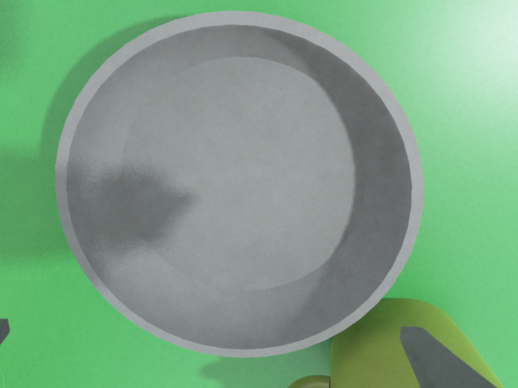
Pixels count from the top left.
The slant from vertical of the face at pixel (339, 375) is 3°.
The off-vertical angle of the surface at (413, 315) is 5°.
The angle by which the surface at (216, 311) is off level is 61°.
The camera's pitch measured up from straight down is 20°.
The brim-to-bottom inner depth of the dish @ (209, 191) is 0.030m.
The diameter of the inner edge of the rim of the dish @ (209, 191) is 0.140m.
